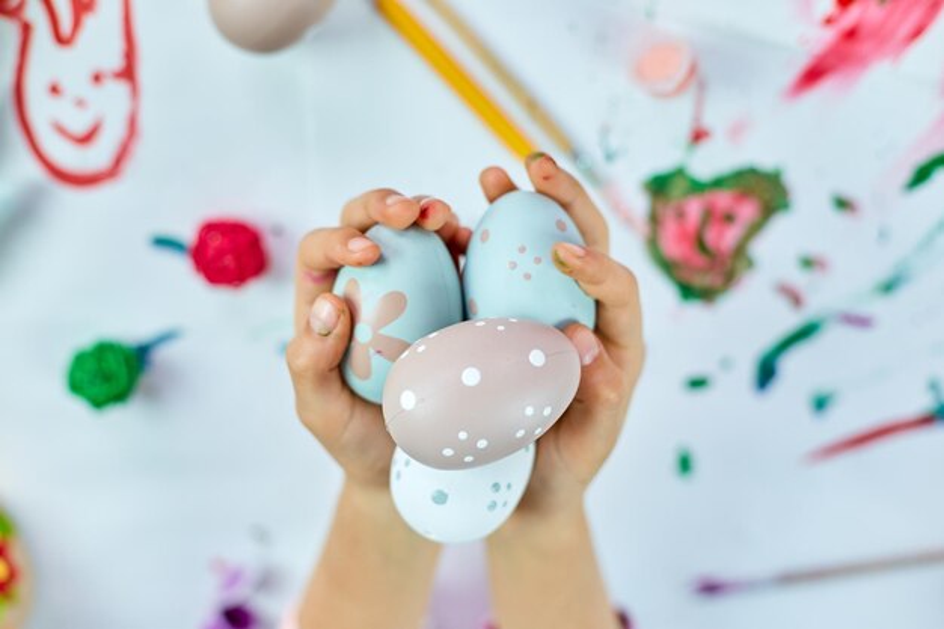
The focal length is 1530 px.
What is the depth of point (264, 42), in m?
0.59
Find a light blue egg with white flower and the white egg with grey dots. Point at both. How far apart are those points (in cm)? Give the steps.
Light blue egg with white flower: at (395, 303), depth ≈ 47.3 cm
White egg with grey dots: at (459, 495), depth ≈ 47.6 cm
Offset across the image ≈ 6.3 cm
Depth offset = 47.6 − 47.3 = 0.3 cm
Straight-line distance = √(offset across the image² + depth offset²) = √(6.3² + 0.3²) = 6.3 cm
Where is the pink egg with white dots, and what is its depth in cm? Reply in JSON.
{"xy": [478, 391], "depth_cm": 44.0}
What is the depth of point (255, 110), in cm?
62.6
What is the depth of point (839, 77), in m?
0.61
